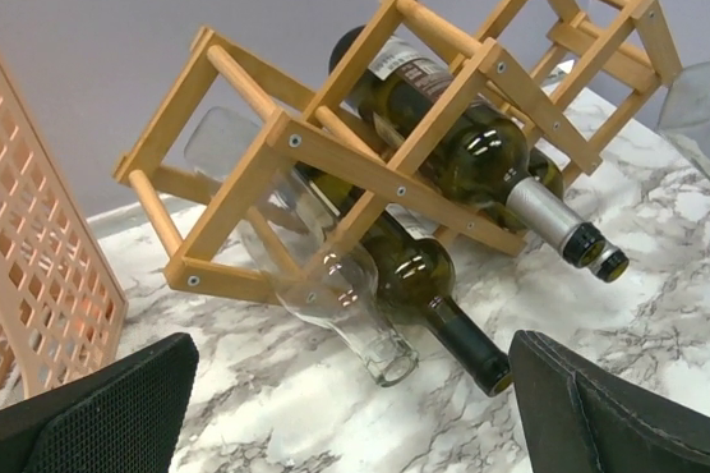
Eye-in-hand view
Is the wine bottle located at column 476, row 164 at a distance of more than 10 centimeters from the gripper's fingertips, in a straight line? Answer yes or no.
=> Yes.
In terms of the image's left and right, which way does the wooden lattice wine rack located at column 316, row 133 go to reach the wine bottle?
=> Right.
